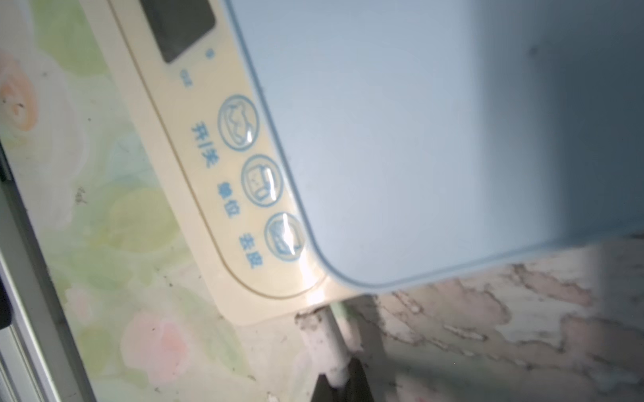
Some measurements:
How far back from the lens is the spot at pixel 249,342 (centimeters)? 10.5 centimeters
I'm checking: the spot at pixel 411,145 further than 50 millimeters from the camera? yep
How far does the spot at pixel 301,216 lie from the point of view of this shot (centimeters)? 7.8 centimeters
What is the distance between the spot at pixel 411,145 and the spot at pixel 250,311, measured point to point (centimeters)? 7.7 centimeters
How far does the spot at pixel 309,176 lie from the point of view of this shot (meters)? 0.073 meters
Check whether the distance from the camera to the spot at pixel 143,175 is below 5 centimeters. nope
